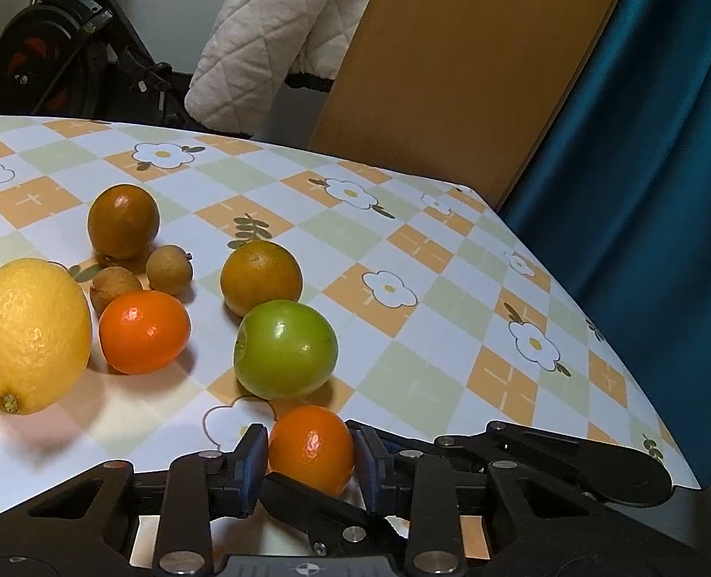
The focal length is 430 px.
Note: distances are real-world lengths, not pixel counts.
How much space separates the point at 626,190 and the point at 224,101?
0.671 m

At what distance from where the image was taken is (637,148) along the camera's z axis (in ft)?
1.609

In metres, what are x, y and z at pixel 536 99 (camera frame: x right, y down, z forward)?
(0.271, -0.282, 0.554)

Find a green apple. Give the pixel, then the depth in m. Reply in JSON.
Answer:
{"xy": [286, 348], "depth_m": 0.179}

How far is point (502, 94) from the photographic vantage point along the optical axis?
561 mm

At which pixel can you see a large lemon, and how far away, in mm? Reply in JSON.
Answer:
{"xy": [27, 335], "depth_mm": 118}

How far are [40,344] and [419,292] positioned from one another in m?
0.258

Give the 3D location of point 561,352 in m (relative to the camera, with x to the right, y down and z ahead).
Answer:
(0.187, 0.053, 0.354)

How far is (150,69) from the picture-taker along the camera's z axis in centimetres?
71.1

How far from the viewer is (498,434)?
0.169 meters

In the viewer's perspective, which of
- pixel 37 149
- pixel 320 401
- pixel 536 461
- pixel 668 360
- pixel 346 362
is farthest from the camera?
pixel 668 360

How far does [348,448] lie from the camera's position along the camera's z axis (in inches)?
5.97

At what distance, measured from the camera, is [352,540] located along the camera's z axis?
10.8cm

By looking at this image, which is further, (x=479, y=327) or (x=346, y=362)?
(x=479, y=327)

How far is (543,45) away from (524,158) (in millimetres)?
182

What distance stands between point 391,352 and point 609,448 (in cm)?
14.2

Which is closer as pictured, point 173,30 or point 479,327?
point 479,327

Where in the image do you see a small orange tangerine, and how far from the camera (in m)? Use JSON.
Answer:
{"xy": [311, 447], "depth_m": 0.145}

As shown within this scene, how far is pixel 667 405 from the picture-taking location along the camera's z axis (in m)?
0.414

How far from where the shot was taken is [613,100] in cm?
50.3
